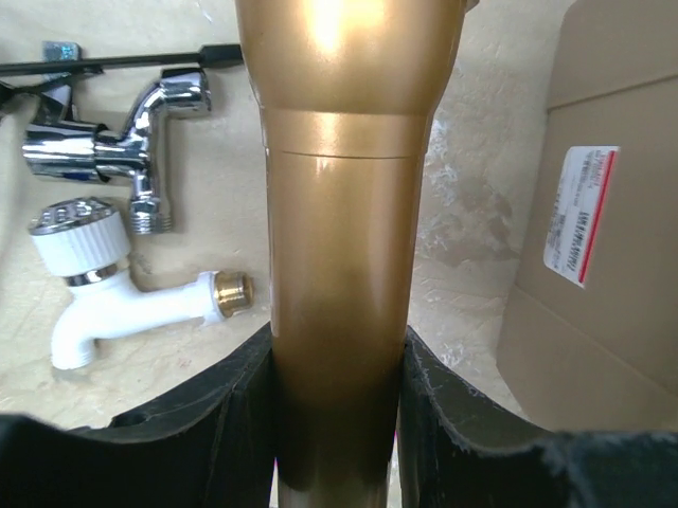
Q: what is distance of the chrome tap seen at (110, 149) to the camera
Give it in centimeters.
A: approximately 21.8 cm
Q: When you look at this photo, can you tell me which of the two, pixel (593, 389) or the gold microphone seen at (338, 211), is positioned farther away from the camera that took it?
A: pixel (593, 389)
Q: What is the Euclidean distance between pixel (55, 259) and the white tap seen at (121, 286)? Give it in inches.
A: approximately 1.2 in
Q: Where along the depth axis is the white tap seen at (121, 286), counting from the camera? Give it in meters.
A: approximately 0.232 m
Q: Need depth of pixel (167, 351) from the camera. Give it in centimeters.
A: approximately 26.0 cm
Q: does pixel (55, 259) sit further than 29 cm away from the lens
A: no
